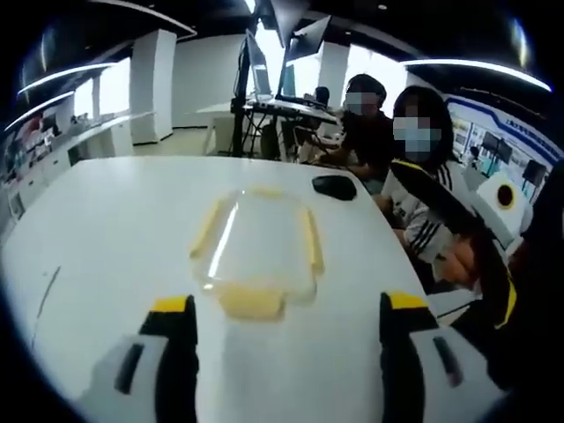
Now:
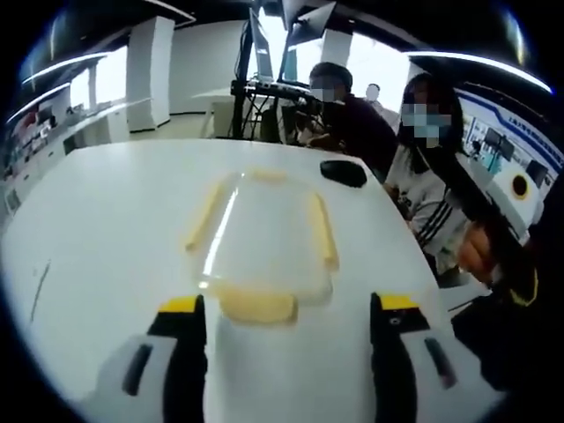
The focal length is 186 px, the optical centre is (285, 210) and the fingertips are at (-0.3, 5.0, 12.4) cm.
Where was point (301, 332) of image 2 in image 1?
[288, 327]
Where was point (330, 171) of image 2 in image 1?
[322, 186]
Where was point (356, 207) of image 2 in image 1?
[346, 219]
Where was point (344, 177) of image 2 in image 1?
[335, 191]
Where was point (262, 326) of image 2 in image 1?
[254, 321]
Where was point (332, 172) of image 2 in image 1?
[324, 187]
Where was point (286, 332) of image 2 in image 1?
[275, 327]
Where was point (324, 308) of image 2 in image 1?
[309, 307]
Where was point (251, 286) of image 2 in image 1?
[247, 287]
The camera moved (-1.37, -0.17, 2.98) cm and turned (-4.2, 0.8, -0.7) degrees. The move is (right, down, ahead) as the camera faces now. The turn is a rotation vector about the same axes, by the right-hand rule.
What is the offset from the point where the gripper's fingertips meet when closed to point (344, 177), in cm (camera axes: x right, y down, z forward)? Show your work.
Match in image 1: (335, 191)
Lens distortion: too large to triangulate
Depth ≈ 32.9 cm
Right of the camera ≈ 11.0 cm
Down from the camera ≈ -6.2 cm
Offset = (right, down, depth) − fingertips = (11.0, -6.2, 32.9) − (-0.3, 5.0, 12.4) = (11.3, -11.2, 20.5) cm
Between the fingers? no
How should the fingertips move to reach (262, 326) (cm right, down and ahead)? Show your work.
Match in image 1: (254, 321)
Lens distortion: significant, but it mostly cancels in the depth
Without the rotation = (254, 321) rotated by (4.2, -0.8, 0.7) degrees = (251, 303)
Parallax in y = 303 − 326 = -23 px
Pixels from centre = 303 − 210 = 93 px
Depth = (focal length × move down − pixels from centre × move ahead) ÷ parallax = (186 × (-0.17) − 93 × 2.98) ÷ (-23) = (-31.62 − 277.14) ÷ (-23) = -308.76 ÷ (-23) = 13.4 cm
Right of the camera ≈ -1.9 cm
Down from the camera ≈ 9.8 cm
Offset = (right, down, depth) − fingertips = (-1.9, 9.8, 13.4) − (-0.3, 5.0, 12.4) = (-1.6, 4.8, 1.0) cm
Between the fingers? no
